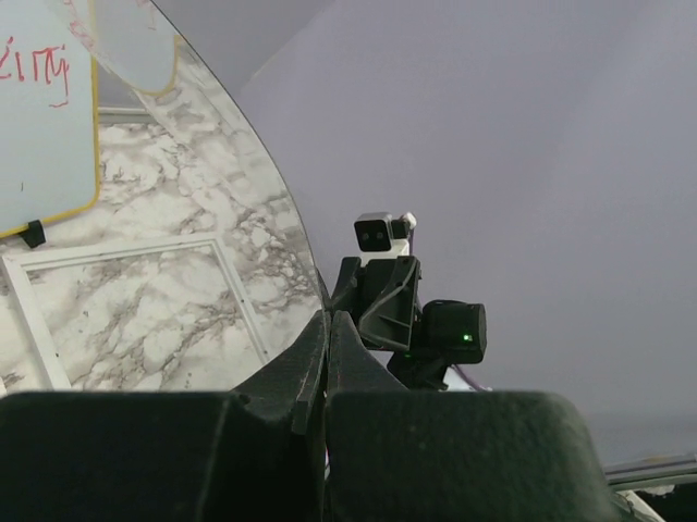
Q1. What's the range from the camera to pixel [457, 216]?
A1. 32.0 in.

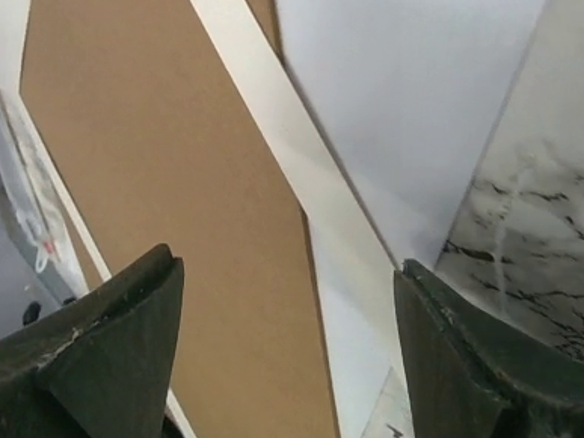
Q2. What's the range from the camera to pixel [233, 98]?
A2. 7.8 in.

